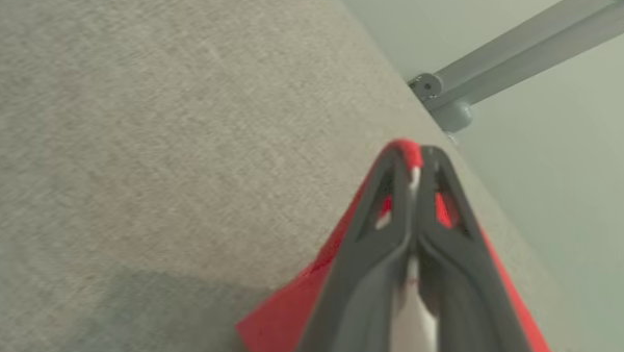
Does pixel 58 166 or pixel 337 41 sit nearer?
pixel 58 166

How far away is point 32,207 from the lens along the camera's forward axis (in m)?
0.151

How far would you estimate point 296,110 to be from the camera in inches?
9.02

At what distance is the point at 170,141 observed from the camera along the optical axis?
184 millimetres

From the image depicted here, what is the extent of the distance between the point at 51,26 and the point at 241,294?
0.105 m

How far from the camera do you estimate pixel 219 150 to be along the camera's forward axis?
19.5cm

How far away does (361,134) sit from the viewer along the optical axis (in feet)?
0.835

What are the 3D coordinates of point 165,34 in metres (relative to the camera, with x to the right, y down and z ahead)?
(-0.054, -0.052, 0.197)

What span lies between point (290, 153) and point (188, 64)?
53mm

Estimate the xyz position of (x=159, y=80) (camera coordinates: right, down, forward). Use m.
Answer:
(-0.053, -0.034, 0.189)

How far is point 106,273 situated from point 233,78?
89mm

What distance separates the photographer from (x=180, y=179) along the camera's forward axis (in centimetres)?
18.2

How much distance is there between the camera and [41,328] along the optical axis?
143 millimetres

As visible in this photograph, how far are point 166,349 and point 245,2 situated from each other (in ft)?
0.481

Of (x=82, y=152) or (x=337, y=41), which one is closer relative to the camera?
(x=82, y=152)

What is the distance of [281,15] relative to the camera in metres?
0.244

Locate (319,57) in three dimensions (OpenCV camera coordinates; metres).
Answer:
(0.004, -0.058, 0.253)

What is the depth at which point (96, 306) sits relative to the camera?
153 mm

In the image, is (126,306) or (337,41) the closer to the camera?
(126,306)

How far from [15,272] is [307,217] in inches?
3.96
